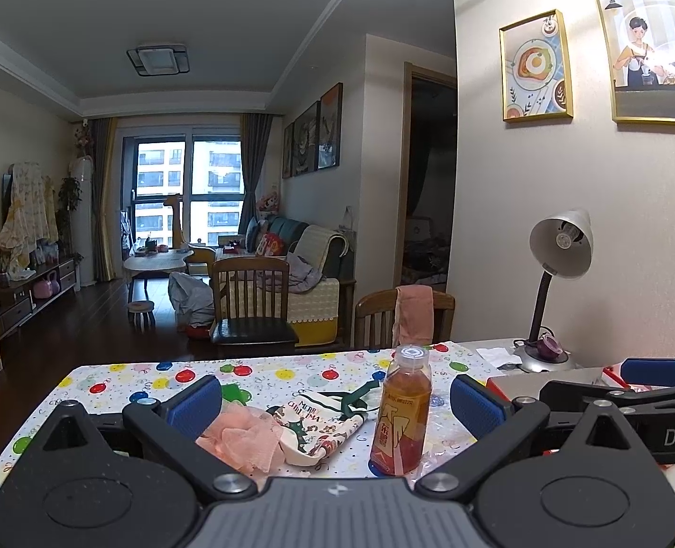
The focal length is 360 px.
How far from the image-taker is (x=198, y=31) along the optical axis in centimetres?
226.5

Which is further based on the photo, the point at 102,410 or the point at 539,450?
the point at 102,410

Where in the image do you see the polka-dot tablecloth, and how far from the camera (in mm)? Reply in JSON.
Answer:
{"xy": [263, 374], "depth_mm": 700}

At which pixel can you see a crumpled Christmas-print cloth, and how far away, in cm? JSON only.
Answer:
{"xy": [324, 420], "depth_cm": 53.2}

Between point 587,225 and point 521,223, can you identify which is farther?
point 521,223

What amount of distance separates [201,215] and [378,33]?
3.522 m

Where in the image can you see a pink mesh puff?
[240, 440]

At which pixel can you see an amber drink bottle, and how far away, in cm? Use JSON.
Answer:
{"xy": [404, 413], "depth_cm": 40.4}

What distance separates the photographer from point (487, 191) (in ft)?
3.830

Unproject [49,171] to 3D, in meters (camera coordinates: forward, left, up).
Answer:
(2.985, 3.341, 1.246)

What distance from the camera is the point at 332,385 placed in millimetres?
672

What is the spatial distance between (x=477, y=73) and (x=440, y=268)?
2.618 meters

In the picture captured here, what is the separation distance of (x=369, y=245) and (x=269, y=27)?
1.948 meters

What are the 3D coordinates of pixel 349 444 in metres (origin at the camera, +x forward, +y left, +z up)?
(0.494, -0.019, -0.258)

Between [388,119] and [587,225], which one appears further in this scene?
[388,119]

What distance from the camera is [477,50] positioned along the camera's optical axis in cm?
110.2

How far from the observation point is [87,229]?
12.306 feet

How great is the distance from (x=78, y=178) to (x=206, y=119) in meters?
1.913

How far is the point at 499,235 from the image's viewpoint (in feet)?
3.702

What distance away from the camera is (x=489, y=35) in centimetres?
102.3

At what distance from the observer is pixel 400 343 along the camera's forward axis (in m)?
1.310
